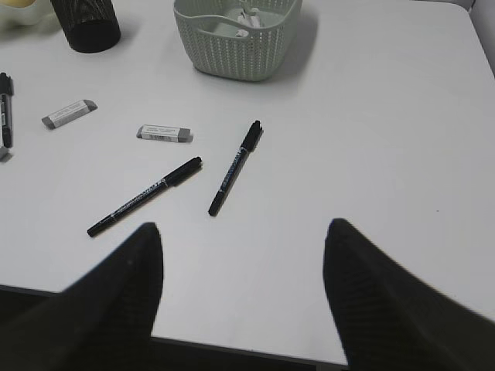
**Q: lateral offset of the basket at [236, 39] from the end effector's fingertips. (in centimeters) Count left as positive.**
0.3

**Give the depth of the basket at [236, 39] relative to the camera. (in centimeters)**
45.2

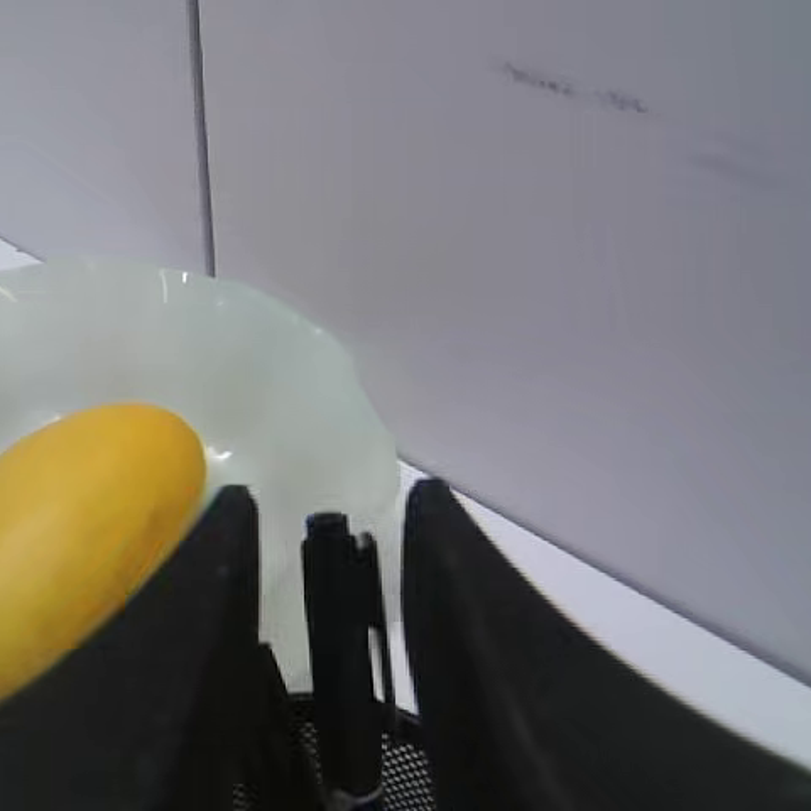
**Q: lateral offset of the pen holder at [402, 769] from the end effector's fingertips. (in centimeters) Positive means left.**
-1.8

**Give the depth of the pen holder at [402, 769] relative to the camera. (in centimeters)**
21.5

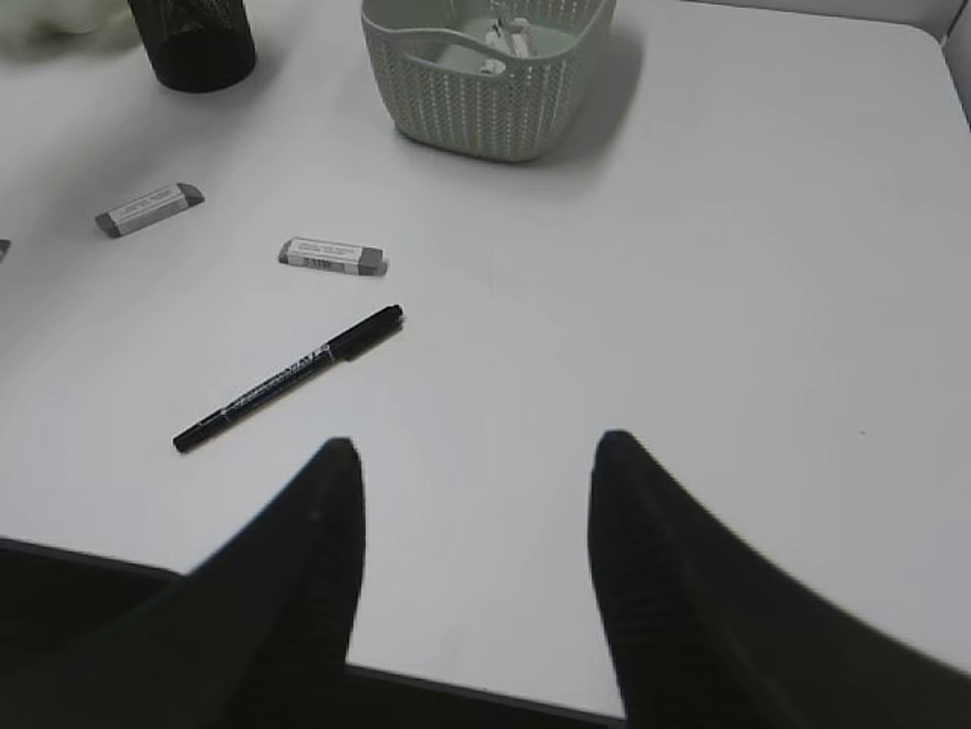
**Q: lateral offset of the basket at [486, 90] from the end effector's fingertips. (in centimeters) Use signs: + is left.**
-1.0

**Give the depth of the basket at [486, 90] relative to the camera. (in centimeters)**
45.9

